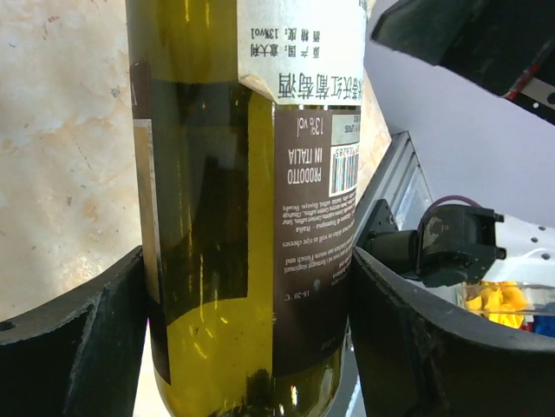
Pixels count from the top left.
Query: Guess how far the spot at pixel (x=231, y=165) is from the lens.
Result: 0.095 metres
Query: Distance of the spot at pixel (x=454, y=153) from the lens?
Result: 0.719 metres
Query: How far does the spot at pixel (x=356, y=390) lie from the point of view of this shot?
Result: 0.443 metres
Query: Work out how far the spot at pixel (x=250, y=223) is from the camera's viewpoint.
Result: 0.099 metres
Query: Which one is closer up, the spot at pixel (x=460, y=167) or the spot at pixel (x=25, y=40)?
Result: the spot at pixel (x=25, y=40)
